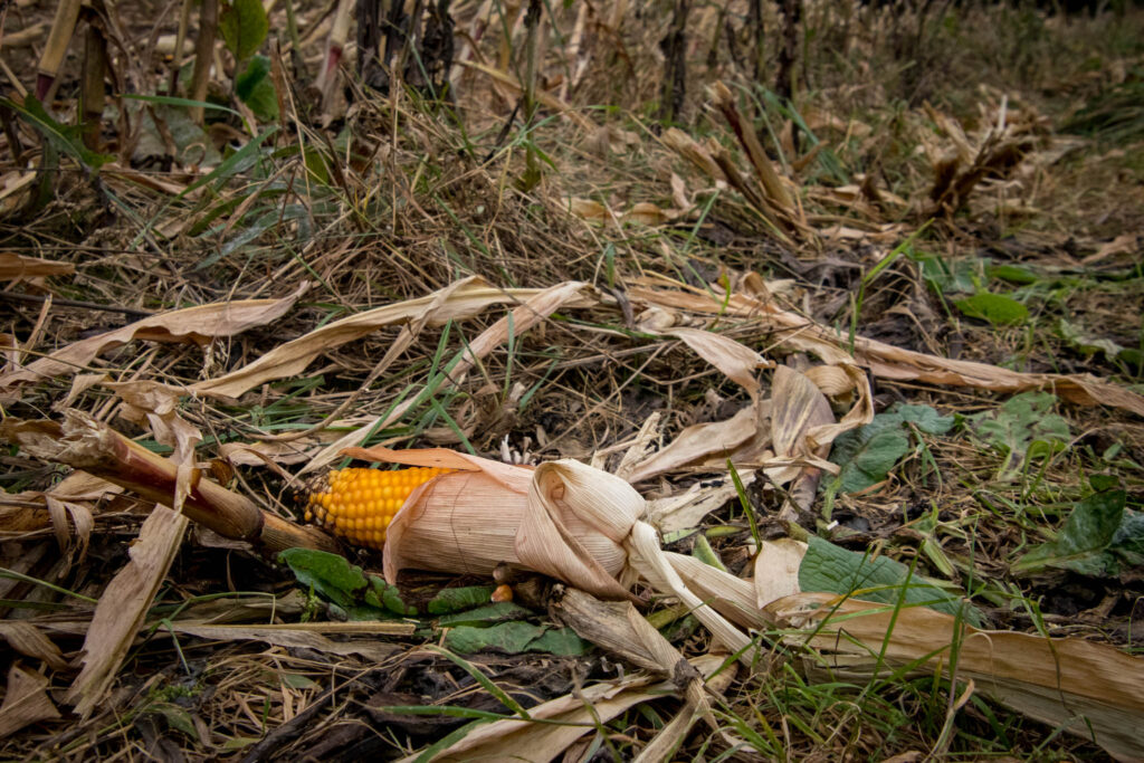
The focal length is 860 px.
the dried corn husk at [534, 530] maximum length: 211 millimeters
more remote of the dried corn husk at [534, 530] and the curled dry leaf at [370, 322]: the curled dry leaf
the corn cob breadth: 41 millimeters
the green broad leaf at [874, 581] camera depth: 404 millimeters
